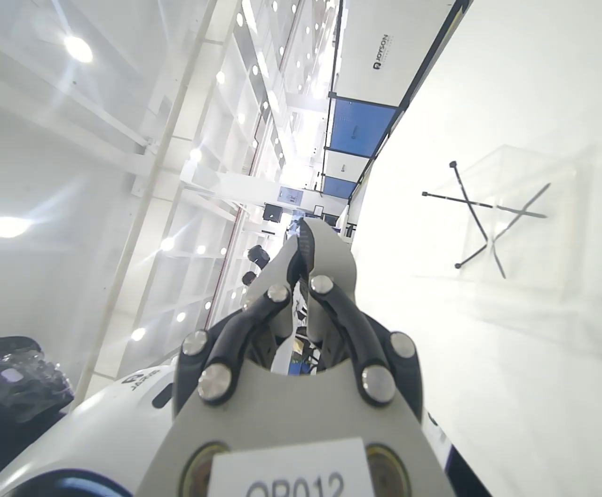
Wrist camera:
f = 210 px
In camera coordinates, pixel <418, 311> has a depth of 26.6 cm.
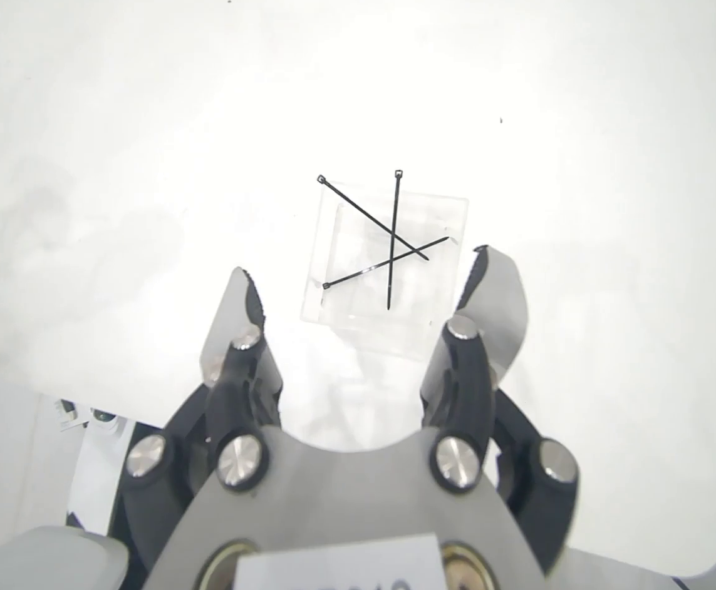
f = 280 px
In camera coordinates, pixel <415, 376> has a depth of 21.6 cm.
